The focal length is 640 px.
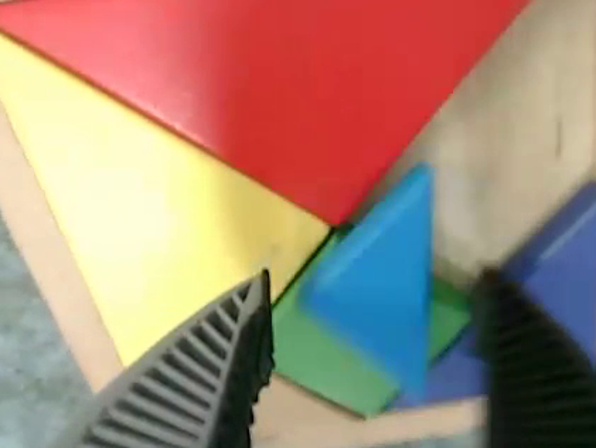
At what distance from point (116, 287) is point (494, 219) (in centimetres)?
8.0

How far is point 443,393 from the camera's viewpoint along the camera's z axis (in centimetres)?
14.8

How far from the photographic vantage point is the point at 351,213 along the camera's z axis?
0.412 feet

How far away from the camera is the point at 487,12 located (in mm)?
99

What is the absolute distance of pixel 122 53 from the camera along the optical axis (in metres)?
0.109

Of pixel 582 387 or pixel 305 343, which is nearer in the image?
pixel 582 387

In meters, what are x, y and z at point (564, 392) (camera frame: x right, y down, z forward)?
(0.037, 0.023, 0.088)

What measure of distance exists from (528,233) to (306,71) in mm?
58

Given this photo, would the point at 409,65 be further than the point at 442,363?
No

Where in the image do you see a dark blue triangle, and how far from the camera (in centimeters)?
(559, 262), 12.6 centimeters

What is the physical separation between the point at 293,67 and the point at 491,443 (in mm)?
65

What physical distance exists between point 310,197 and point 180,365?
3.9 cm

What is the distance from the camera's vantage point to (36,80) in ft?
0.374

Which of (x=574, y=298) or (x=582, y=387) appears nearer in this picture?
(x=582, y=387)

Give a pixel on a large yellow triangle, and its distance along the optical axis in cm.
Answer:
[156, 227], 12.9 cm

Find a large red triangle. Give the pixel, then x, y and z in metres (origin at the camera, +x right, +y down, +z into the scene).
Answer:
(298,71), at (0.000, -0.026, 0.108)

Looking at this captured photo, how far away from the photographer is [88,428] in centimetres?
9.0

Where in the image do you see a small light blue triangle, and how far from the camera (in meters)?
[382, 277], 0.121 meters

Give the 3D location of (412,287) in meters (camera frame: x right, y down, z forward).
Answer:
(0.022, 0.012, 0.122)

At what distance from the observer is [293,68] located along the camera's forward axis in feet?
0.353

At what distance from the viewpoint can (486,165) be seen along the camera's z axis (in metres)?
0.123
